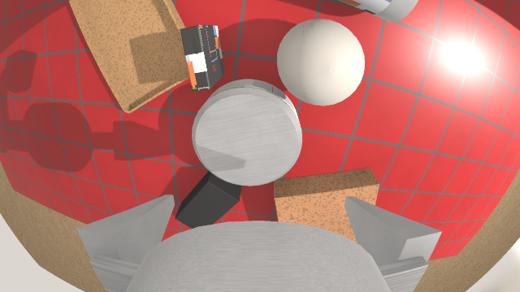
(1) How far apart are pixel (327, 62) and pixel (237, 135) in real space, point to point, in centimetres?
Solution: 8.2
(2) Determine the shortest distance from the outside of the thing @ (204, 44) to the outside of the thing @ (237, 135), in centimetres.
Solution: 0.8
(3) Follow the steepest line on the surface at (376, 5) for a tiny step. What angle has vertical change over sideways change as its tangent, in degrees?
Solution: 64
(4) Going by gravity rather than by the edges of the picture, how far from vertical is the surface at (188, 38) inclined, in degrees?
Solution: 90
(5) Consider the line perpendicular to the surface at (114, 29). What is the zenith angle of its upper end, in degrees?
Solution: 0
